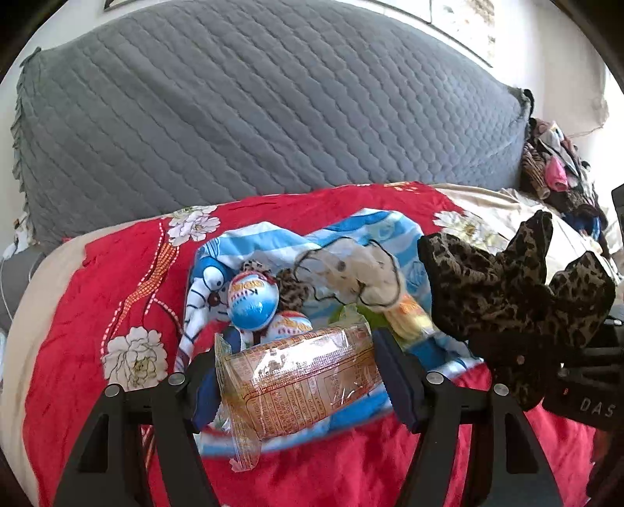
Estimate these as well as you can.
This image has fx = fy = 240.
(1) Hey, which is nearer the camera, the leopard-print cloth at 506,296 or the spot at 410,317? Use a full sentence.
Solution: Of the spot at 410,317 and the leopard-print cloth at 506,296, the one nearer the lens is the leopard-print cloth.
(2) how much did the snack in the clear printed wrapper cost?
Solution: Can't tell the price from the photo.
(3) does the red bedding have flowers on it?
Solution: Yes, there are white flowers on the red fabric.
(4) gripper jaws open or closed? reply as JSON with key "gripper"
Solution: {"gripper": "open"}
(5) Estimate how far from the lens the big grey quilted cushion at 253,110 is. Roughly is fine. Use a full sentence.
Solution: From where the picture was taken, the big grey quilted cushion at 253,110 is about 44 centimeters away.
